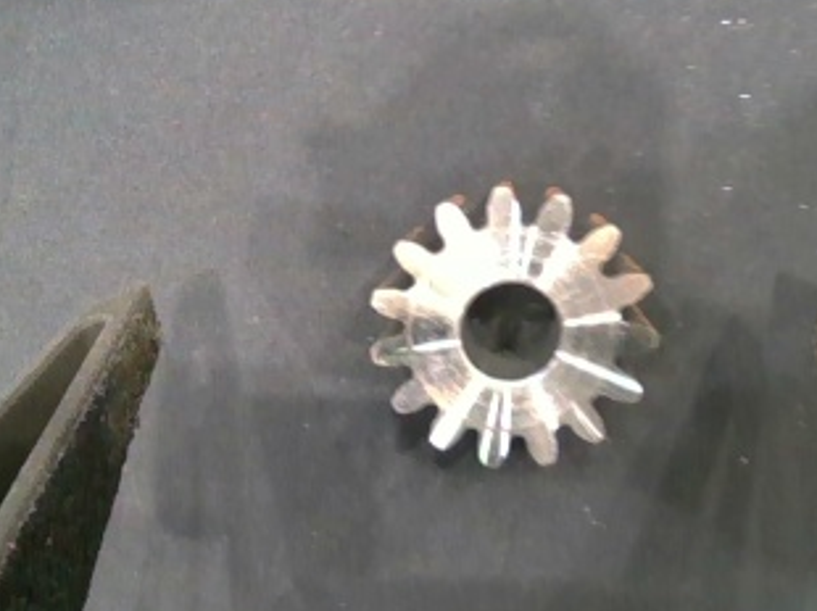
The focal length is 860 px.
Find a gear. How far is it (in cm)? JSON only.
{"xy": [509, 341], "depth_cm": 14.5}
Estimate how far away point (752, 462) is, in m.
0.15
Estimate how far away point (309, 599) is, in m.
0.17
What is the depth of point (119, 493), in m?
0.17
